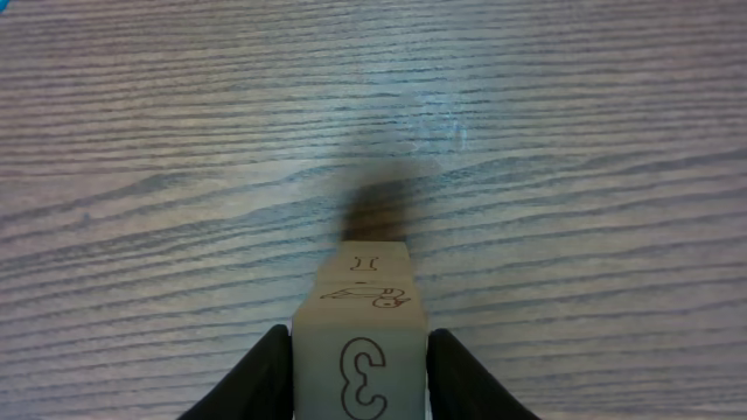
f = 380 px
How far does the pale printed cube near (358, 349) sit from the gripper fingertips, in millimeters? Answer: Looks like 11 millimeters.
